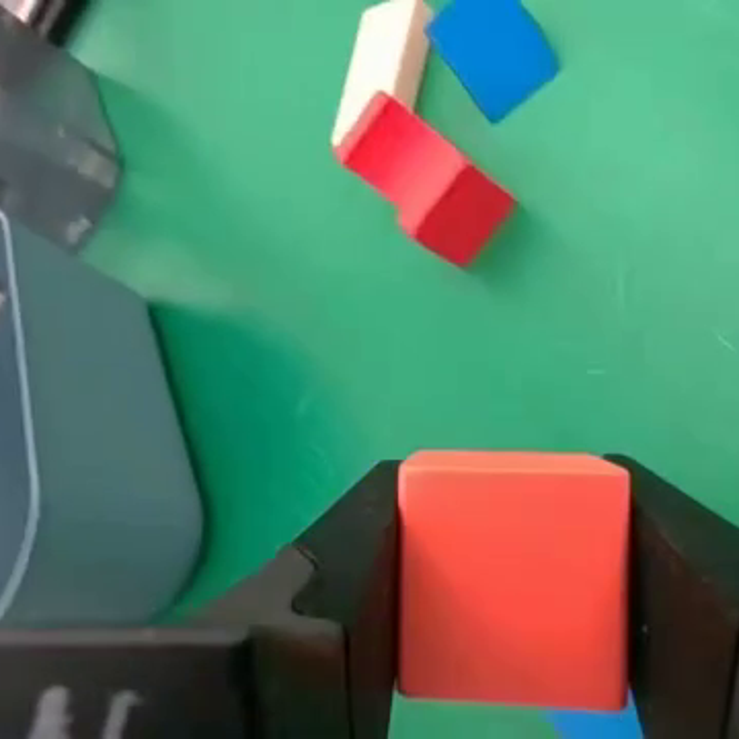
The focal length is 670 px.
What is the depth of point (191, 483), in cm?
28.1
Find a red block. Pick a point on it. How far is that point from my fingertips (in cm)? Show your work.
Where the fingertips would meet: at (490, 487), depth ≈ 10.9 cm
Red block: at (512, 516), depth ≈ 8.5 cm
Forward = object depth - fingertip depth = 8.5 - 10.9 = -2.4 cm
Right of the fingertips ≈ 0.0 cm
Down from the fingertips ≈ 0.0 cm
Total distance = sqrt(forward^2 + right^2 + down^2) = sqrt((-2.4)^2 + 0.0^2 + 0.0^2) = 2.4 cm
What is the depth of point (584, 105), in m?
0.214
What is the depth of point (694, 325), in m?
0.176
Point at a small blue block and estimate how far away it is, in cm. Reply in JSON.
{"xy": [489, 40], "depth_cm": 22.1}
